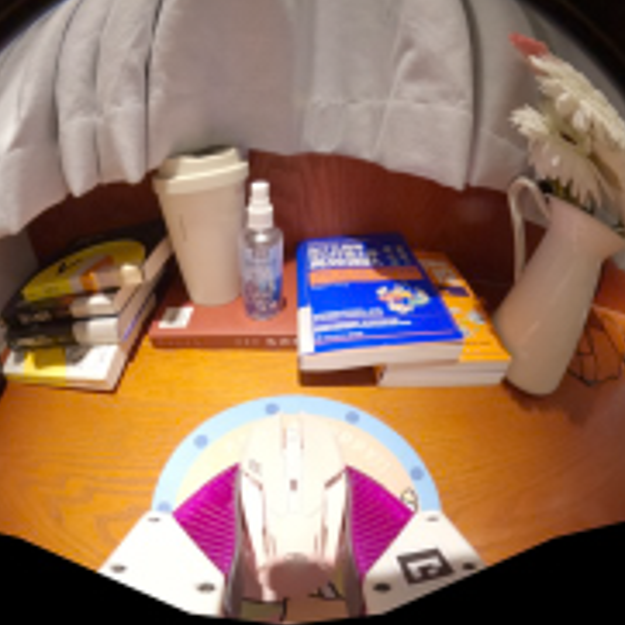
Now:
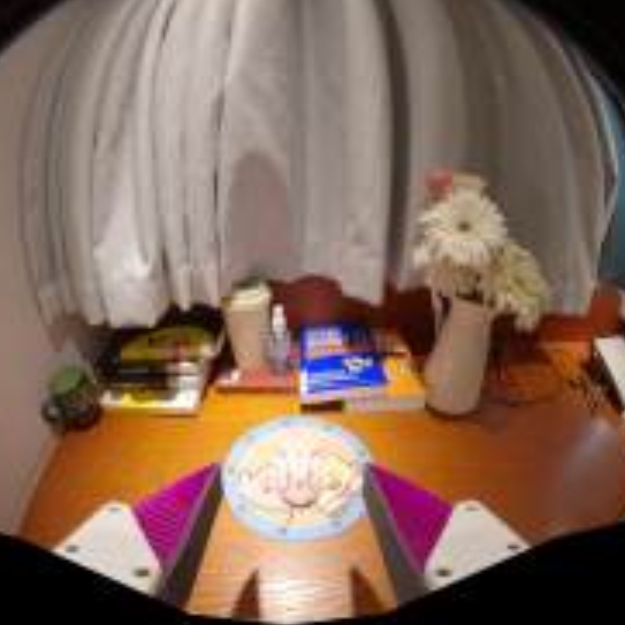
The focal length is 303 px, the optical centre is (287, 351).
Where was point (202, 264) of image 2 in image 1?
[110, 103]
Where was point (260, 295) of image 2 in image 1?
[226, 164]
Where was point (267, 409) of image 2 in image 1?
[238, 378]
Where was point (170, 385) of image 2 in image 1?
[78, 336]
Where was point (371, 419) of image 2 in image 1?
[425, 402]
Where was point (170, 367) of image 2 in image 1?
[77, 307]
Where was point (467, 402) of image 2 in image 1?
[555, 377]
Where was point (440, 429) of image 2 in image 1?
[523, 421]
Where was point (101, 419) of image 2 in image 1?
[4, 395]
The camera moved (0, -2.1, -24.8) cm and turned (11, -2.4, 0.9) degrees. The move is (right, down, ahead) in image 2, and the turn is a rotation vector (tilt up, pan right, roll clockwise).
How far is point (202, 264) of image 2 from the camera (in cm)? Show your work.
In image 1: (110, 103)
Lens distortion: too large to triangulate
Estimated depth ≈ 41.0 cm
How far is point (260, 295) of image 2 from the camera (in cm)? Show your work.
In image 1: (226, 164)
Lens distortion: too large to triangulate
Estimated depth ≈ 49.8 cm
